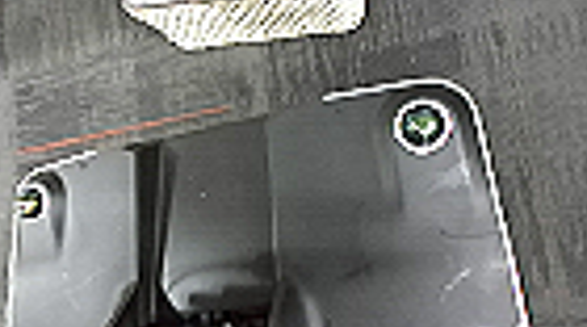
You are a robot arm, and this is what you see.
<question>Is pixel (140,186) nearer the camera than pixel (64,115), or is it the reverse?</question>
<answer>Pixel (140,186)</answer>
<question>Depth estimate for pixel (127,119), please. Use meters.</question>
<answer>0.831 metres</answer>
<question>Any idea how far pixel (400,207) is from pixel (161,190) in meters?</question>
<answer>0.330 metres</answer>
